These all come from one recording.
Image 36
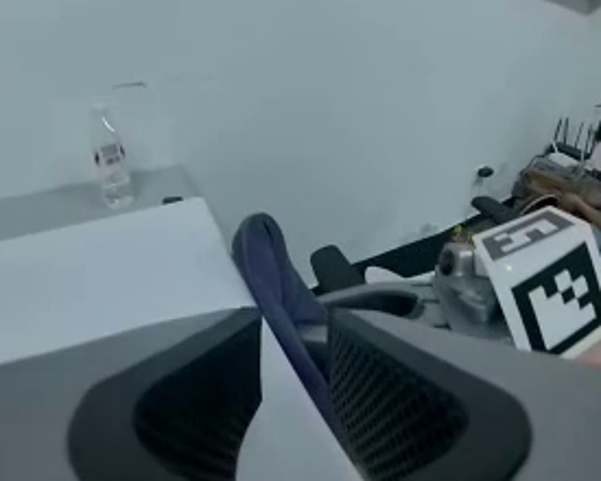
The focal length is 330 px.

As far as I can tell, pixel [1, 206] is 62 centimeters from the camera.
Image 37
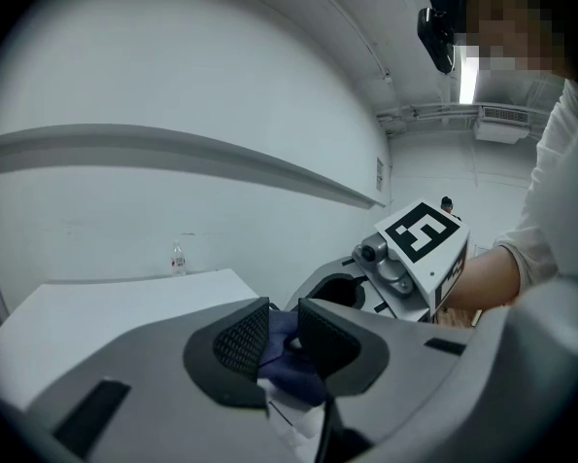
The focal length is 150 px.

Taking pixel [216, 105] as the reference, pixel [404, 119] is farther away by 119 centimeters.
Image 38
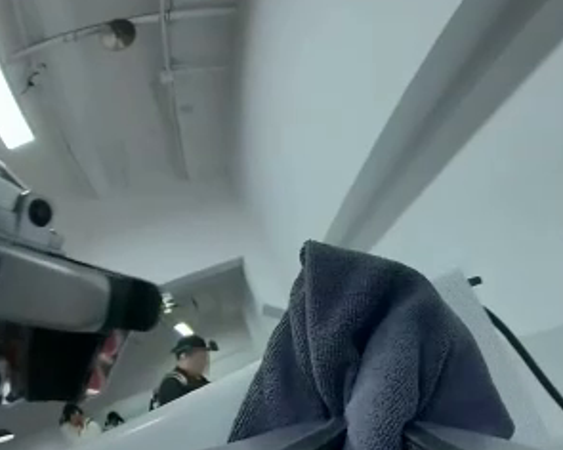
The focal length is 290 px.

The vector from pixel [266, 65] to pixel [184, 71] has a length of 92 centimeters.
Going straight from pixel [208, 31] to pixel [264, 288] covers 203 centimeters.
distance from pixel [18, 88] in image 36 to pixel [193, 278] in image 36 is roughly 71 centimeters
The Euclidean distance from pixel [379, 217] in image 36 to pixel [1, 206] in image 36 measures 126 centimeters.
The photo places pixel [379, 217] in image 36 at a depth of 135 centimeters.
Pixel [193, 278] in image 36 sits 20 centimeters from the camera.
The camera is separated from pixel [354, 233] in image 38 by 139 centimeters.
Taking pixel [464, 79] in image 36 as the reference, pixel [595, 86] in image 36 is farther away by 77 centimeters.
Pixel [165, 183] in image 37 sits 59 centimeters from the camera.
